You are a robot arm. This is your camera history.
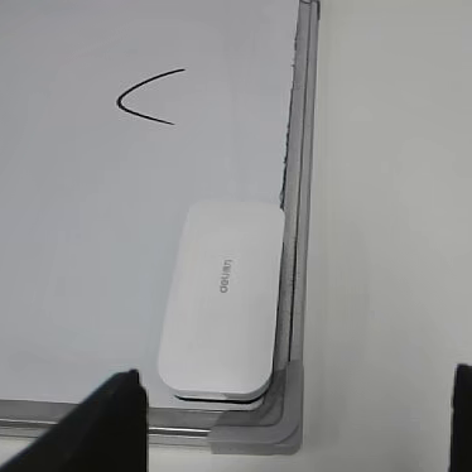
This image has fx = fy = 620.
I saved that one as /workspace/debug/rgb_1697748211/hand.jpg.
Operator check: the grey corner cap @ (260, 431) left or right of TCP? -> Left.
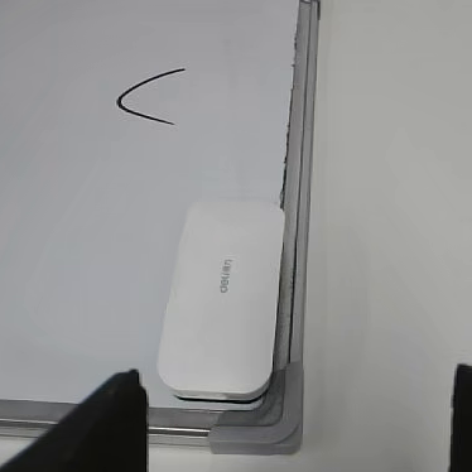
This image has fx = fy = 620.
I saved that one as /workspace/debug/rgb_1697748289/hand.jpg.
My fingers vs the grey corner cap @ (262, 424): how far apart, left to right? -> 1.5 cm to the left.
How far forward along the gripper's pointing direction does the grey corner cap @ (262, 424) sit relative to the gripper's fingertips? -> Approximately 15.9 cm.
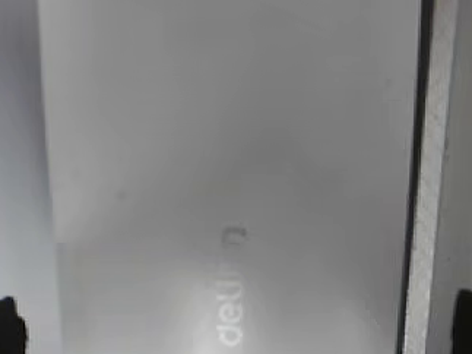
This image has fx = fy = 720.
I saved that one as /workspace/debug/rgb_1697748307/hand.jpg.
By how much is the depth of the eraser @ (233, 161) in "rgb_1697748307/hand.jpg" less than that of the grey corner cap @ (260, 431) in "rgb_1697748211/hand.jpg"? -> 19.1 cm.
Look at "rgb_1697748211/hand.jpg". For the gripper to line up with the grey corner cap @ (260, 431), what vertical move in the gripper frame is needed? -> 12.8 cm down.
